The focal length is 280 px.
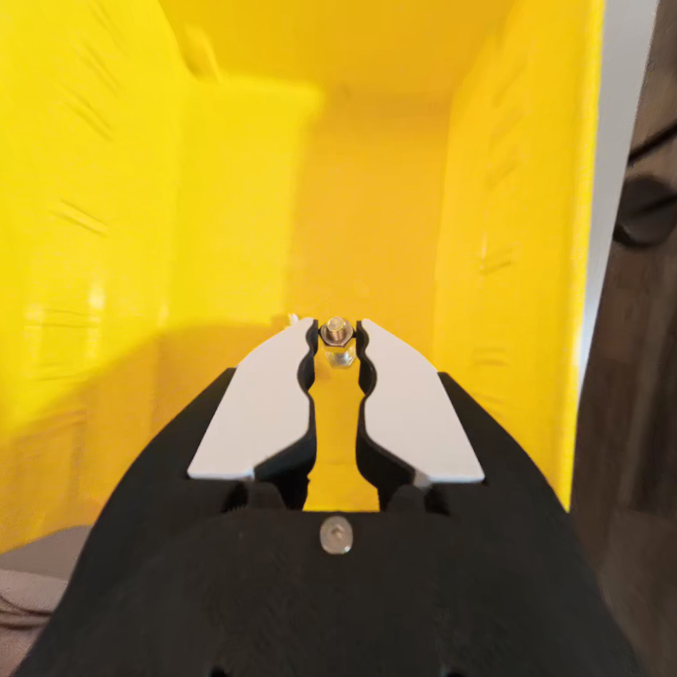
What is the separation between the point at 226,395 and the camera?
84 millimetres

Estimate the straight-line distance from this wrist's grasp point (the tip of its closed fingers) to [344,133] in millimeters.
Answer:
145

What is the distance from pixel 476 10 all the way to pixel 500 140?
72 mm

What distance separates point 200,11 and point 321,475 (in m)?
0.286

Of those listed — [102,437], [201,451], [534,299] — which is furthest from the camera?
[102,437]

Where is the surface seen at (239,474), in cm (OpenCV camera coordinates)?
(-2.2, 3.1, 6.4)

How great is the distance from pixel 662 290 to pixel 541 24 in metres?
1.339

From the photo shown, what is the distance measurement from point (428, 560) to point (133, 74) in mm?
240

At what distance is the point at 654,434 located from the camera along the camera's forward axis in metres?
0.964

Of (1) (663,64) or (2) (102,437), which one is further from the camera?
(1) (663,64)

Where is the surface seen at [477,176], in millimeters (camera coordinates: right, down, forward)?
(79, -92, 161)

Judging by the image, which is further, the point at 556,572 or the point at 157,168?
the point at 157,168

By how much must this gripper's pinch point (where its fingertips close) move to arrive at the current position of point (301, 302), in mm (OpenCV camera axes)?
(-25, -18, 48)

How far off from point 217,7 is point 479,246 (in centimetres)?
19.7

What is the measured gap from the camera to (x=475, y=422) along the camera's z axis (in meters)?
0.078

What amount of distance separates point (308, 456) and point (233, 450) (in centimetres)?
1.8

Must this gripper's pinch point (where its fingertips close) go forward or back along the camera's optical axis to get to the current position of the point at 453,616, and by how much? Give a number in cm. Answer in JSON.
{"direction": "back", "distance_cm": 10.4}

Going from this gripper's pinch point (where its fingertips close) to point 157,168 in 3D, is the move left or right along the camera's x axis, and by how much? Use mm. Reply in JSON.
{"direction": "left", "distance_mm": 110}

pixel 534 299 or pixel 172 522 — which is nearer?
pixel 172 522

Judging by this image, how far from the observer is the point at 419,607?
43 mm

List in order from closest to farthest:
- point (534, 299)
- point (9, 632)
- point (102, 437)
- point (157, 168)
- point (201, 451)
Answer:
point (201, 451), point (534, 299), point (102, 437), point (157, 168), point (9, 632)

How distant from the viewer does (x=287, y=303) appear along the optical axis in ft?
0.635

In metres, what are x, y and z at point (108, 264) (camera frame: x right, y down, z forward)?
(-0.118, -0.038, 0.146)

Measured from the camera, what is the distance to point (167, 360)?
18.8 cm

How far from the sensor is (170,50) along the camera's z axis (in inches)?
6.88

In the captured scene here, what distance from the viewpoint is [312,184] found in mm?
196

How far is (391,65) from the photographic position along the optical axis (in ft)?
0.587
